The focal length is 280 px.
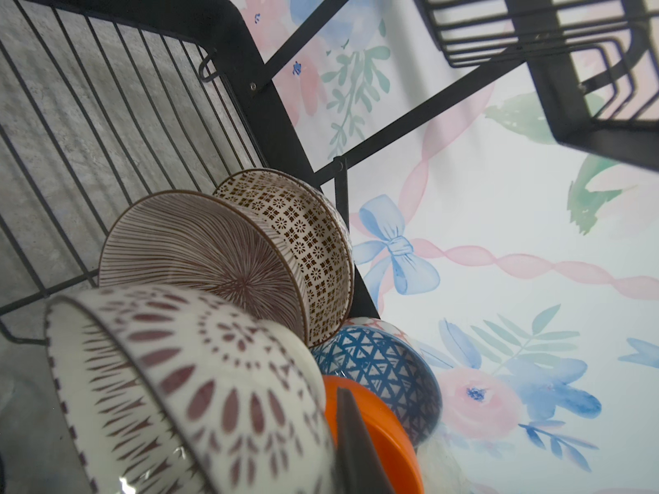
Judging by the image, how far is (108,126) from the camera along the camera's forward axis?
7.13 inches

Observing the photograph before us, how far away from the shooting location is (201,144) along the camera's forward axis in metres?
0.240

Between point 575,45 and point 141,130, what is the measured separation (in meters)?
0.275

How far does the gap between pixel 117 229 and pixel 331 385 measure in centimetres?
13.8

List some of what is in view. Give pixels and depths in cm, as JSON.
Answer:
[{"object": "blue bowl", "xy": [382, 363], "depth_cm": 27.2}, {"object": "black-and-white patterned bowl", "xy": [180, 376], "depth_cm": 4.7}, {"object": "lattice bowl", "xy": [312, 239], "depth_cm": 16.2}, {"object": "pink-striped bowl", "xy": [205, 256], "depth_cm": 16.3}]

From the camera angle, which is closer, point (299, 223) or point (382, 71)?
point (299, 223)

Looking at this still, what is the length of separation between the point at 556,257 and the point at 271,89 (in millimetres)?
340

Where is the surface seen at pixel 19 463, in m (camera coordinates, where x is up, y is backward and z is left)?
(-0.089, -0.112, 0.135)

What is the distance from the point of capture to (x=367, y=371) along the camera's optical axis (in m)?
0.277

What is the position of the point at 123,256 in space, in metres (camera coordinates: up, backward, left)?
(-0.004, -0.138, 0.108)

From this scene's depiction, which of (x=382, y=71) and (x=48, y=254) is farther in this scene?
(x=382, y=71)

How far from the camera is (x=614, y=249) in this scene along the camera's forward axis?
11.62 inches

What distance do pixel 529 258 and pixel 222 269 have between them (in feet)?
1.089

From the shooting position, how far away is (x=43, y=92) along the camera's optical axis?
157 millimetres

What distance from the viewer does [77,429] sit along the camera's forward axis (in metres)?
0.092

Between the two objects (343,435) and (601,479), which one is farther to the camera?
(601,479)

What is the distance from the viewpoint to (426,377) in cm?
21.9

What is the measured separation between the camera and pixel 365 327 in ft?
0.702
